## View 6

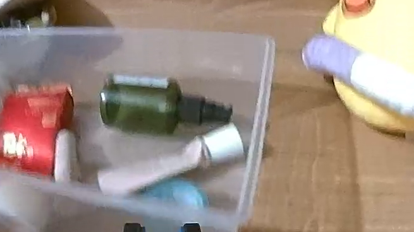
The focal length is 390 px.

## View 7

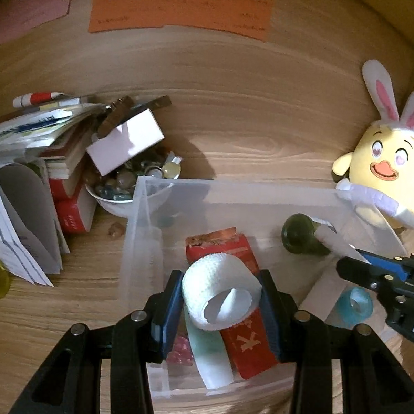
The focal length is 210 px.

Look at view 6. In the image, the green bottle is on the left.
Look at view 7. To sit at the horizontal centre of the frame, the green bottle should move left.
